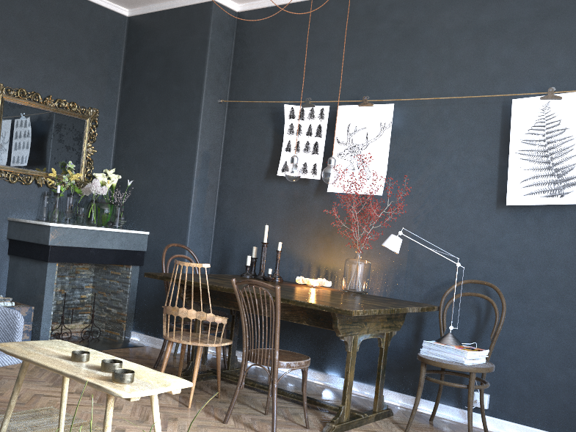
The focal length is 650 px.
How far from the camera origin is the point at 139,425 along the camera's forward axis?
10.9 feet

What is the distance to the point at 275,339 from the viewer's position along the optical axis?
3.39 m

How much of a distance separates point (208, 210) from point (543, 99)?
2776mm

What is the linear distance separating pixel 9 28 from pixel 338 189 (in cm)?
293

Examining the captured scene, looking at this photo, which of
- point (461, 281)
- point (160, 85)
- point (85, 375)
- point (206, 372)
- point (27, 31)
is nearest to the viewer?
point (85, 375)

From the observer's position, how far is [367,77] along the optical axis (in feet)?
15.9

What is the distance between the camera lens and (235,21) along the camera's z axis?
223 inches

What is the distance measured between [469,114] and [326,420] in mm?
2180

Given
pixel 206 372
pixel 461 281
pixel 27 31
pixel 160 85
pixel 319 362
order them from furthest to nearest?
pixel 160 85
pixel 27 31
pixel 319 362
pixel 206 372
pixel 461 281

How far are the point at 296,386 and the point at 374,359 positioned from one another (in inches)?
23.4

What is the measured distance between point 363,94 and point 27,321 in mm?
3027

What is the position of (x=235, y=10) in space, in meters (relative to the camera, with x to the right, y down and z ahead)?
(-0.46, -1.76, 5.64)

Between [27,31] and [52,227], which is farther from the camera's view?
[27,31]

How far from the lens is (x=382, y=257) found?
15.2ft

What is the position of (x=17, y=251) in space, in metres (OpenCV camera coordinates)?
(-2.18, 0.29, 5.16)

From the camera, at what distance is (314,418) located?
3859 mm

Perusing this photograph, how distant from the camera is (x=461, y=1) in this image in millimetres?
4481

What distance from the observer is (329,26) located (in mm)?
5100

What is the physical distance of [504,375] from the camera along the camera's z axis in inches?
161

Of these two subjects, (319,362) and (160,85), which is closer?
(319,362)

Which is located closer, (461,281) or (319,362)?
(461,281)

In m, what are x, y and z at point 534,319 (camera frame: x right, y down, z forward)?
(1.49, 0.63, 4.01)

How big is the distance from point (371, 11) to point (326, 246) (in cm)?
177
